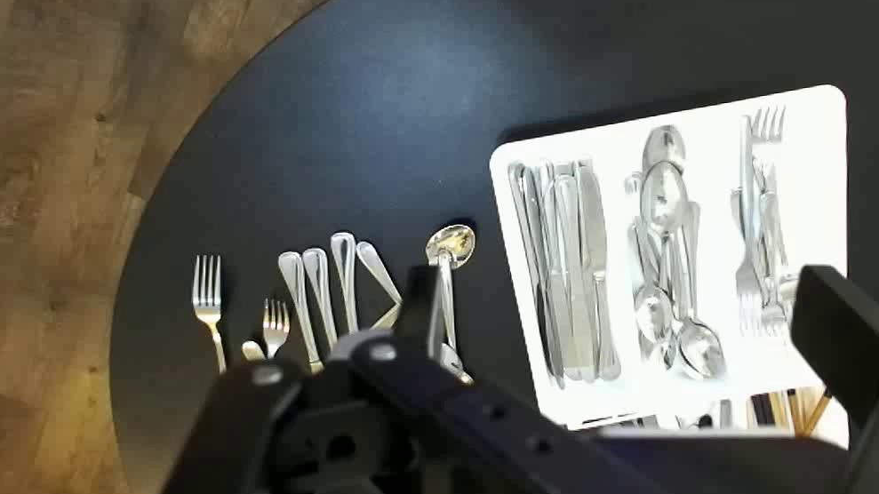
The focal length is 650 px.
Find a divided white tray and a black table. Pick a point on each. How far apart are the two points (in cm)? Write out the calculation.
Divided white tray: pixel (808, 176), depth ~ 57.6 cm
Black table: pixel (355, 133), depth ~ 57.9 cm
Gap across the image ~ 40.2 cm
Depth gap = 57.9 - 57.6 = 0.3 cm
Total distance = sqrt(gap across the image**2 + depth gap**2) = sqrt(40.2**2 + 0.3**2) = 40.2 cm
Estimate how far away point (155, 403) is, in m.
0.677
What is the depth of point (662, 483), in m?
0.086
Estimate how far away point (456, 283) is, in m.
0.627
